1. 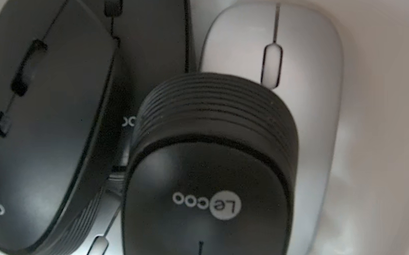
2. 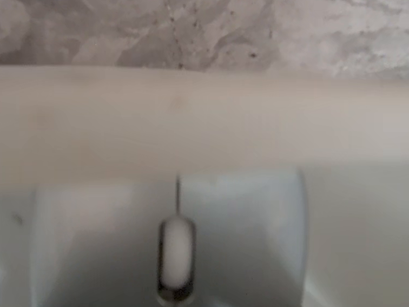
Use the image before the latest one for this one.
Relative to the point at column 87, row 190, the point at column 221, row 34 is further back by 2.1 cm.
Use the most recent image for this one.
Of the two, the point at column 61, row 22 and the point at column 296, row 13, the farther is the point at column 296, row 13.
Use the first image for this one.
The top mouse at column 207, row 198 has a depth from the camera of 10.1 cm.
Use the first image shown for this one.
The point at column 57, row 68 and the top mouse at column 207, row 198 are 5.9 cm apart.
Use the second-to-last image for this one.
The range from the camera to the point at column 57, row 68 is 10.4 cm.
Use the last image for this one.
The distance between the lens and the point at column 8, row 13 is 6.9 cm.
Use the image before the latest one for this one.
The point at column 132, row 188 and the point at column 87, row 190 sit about 1.9 cm from each other.
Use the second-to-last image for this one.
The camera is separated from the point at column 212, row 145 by 9.6 cm.
